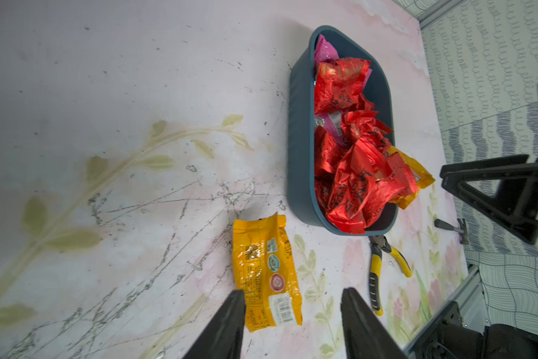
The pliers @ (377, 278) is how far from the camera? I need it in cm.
About 32.9 cm
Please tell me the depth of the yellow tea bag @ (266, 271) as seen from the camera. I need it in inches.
About 7.9 in
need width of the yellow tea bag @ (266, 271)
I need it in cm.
About 5.8 cm
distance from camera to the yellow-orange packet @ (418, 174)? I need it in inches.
About 10.4 in
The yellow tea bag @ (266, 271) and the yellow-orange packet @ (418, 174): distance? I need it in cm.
About 21.3 cm
